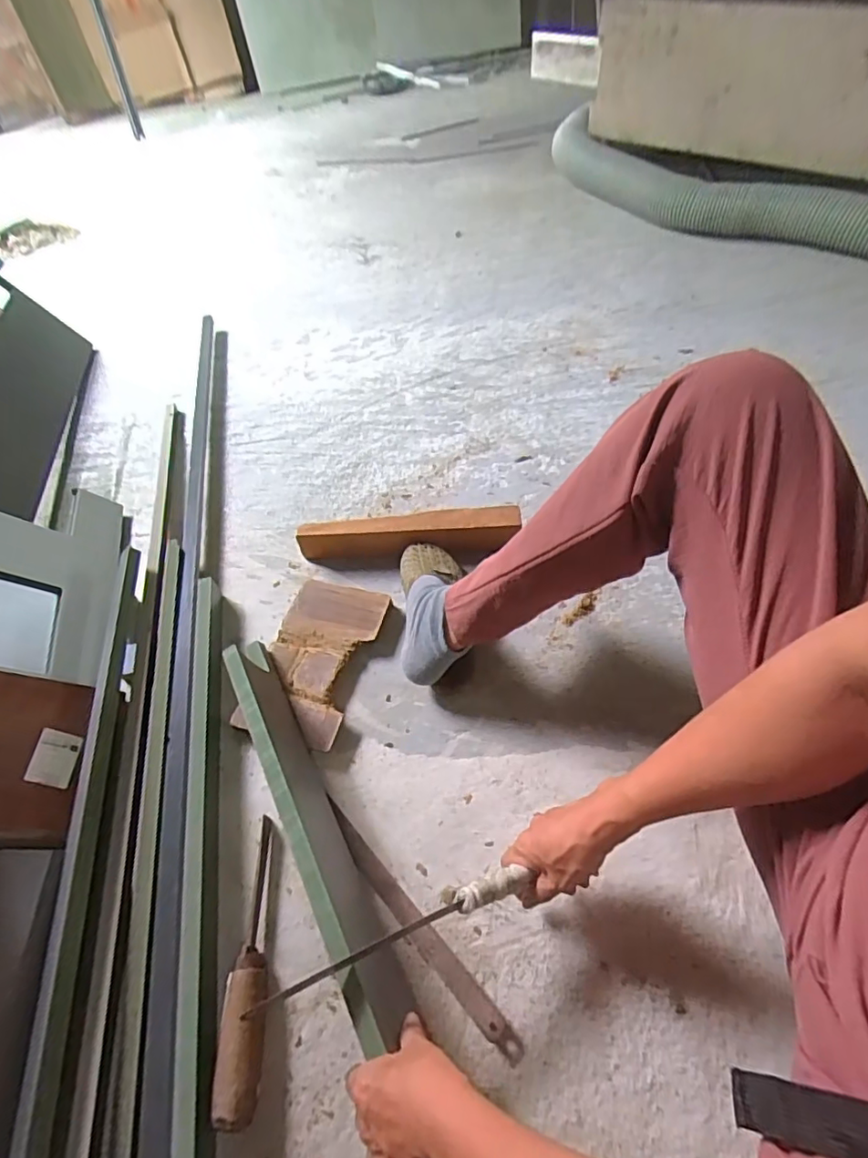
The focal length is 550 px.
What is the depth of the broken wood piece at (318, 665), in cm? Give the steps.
Edges: (376, 591), (312, 750)
Actual size ~ 21.3 cm
Apparent size = sqrt((376 - 312)**2 + (750 - 591)**2) = 171 px
Depth = focal length * actual size / apparent size = 550 * 21.3 / 171 = 68.5 cm
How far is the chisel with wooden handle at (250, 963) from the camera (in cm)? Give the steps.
Edges: (265, 815), (230, 1133)
Actual size ~ 29.0 cm
Apparent size = sqrt((265 - 230)**2 + (1133 - 815)**2) = 320 px
Depth = focal length * actual size / apparent size = 550 * 29.0 / 320 = 49.8 cm
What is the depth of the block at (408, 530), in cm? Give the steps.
Edges: (296, 542), (521, 527)
Actual size ~ 31.8 cm
Apparent size = sqrt((521 - 296)**2 + (542 - 527)**2) = 225 px
Depth = focal length * actual size / apparent size = 550 * 31.8 / 225 = 77.7 cm
